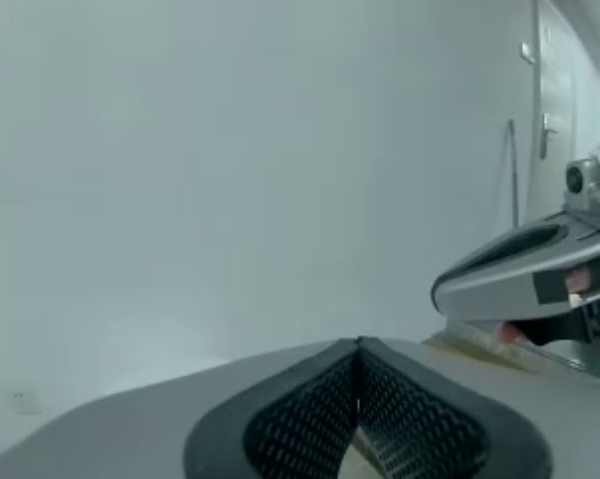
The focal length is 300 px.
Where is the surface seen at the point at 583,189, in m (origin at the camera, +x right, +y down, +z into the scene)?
(0.169, -0.024, 0.131)

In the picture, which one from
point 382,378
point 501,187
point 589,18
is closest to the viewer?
point 382,378

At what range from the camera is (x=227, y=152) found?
74.3cm

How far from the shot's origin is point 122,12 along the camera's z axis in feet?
1.764

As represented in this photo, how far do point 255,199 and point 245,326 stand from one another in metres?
0.370

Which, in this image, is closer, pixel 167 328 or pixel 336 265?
pixel 167 328

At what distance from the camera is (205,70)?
0.663m

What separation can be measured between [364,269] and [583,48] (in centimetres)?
345.4

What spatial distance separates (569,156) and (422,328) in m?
2.217

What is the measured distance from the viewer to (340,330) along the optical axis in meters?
1.074

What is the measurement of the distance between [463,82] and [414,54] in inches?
13.72

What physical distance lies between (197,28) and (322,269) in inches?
30.18

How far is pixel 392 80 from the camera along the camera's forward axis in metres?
0.914

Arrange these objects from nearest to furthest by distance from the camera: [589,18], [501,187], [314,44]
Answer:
[314,44] < [501,187] < [589,18]

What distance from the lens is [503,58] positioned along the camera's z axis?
47.67 inches

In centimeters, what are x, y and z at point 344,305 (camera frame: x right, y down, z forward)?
(15.2, 23.3, 105.4)

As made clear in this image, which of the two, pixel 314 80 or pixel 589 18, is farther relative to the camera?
pixel 589 18

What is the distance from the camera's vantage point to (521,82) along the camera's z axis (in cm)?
133.9

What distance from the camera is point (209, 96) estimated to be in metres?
0.684

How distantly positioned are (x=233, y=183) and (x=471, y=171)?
1.107 metres

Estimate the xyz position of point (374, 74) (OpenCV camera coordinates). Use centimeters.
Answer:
(23.5, -54.6, 87.7)

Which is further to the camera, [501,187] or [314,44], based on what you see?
[501,187]

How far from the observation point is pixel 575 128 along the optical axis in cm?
194.7
